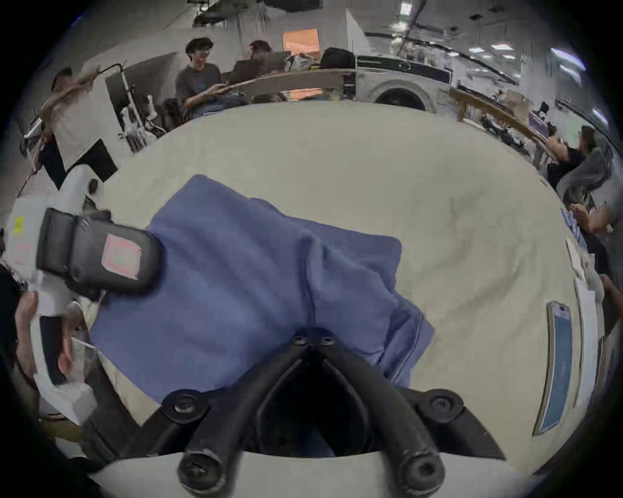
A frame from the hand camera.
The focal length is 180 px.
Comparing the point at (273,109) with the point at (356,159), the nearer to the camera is the point at (356,159).
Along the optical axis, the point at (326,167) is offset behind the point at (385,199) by 5.1 cm.
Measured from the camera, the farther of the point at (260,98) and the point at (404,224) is the point at (260,98).
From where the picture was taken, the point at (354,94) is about 90.8 cm away.
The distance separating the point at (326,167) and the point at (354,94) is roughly 115.9 cm.
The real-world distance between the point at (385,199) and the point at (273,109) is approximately 73.6 cm.
